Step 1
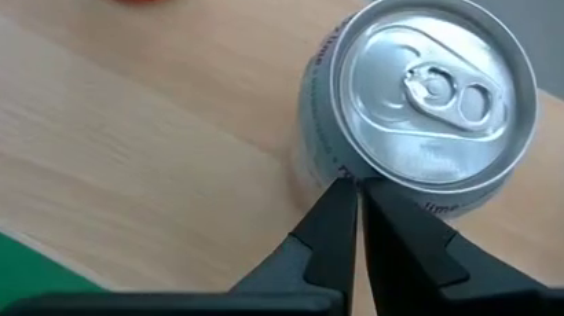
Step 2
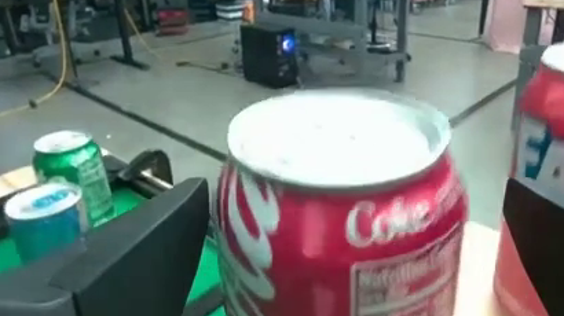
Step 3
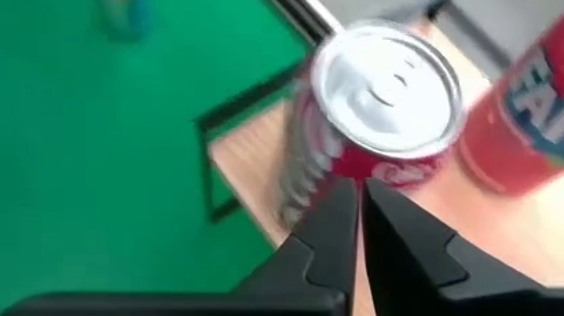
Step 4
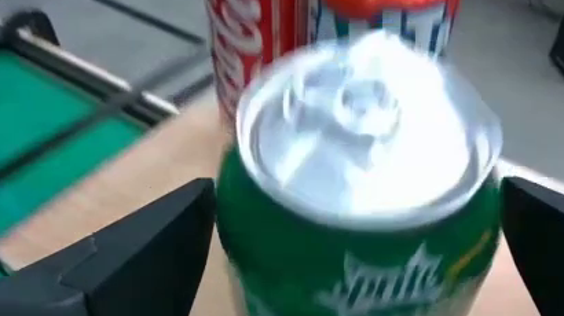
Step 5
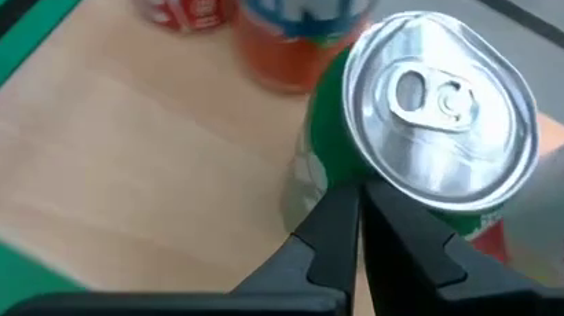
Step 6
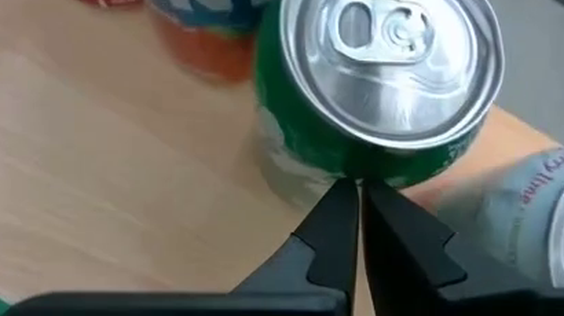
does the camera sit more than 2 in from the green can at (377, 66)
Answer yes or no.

yes

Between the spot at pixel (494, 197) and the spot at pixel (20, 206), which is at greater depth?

the spot at pixel (20, 206)

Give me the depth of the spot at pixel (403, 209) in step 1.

3.3 in

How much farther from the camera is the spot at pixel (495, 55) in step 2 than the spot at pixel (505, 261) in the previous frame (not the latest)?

148.8 in

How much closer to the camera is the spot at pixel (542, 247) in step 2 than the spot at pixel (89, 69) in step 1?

5.6 in

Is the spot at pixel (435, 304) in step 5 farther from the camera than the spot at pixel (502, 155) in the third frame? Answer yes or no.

no

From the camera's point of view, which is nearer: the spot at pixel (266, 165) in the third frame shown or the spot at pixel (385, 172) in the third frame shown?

the spot at pixel (385, 172) in the third frame shown

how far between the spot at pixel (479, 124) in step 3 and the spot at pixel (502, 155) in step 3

0.9 in

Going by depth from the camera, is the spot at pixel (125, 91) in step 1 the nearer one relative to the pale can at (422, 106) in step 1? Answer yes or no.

no

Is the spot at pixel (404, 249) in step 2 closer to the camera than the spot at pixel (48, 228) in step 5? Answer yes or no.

yes

